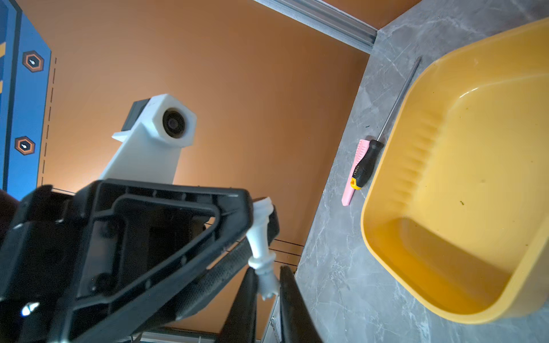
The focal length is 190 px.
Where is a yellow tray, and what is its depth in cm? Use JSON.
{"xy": [386, 166], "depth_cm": 27.6}
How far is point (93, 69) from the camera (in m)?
0.489
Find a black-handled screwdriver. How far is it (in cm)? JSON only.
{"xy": [367, 163], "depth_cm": 37.6}
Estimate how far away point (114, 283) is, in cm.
8.3
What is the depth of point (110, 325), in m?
0.070
